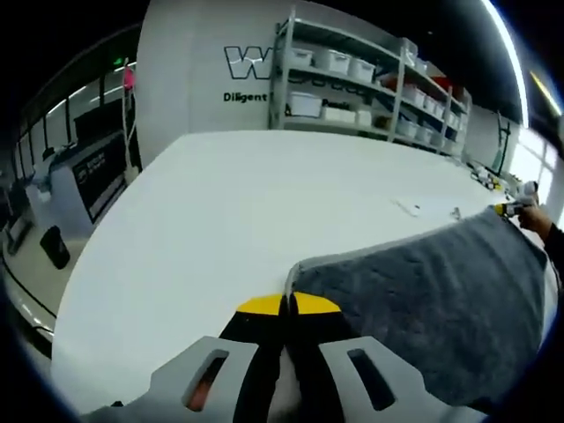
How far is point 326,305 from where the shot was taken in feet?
0.301

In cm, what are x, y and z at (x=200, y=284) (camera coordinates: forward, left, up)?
(13.0, 6.7, -5.8)

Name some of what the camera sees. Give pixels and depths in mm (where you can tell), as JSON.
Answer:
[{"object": "white table", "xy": [264, 194], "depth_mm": 258}, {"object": "dark grey towel", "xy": [423, 299]}, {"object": "desk", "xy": [88, 176]}]

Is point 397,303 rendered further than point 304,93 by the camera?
No

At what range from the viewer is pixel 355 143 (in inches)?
26.12

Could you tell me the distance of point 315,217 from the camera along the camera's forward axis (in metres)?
0.221

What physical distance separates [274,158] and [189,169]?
180mm

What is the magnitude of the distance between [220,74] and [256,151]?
208.3cm

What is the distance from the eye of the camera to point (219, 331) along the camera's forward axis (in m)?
0.100

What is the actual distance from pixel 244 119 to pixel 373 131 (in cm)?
166.6

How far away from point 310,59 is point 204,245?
2.119m

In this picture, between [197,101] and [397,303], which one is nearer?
[397,303]

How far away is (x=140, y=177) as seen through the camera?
0.286m

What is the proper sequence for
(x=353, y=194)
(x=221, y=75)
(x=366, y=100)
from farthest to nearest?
(x=366, y=100)
(x=221, y=75)
(x=353, y=194)

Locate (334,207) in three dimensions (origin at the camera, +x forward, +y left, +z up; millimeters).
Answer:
(244, -65, 5)

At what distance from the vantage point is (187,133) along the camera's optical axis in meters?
2.004

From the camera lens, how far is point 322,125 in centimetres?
234.5

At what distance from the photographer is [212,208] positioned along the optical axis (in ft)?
0.722
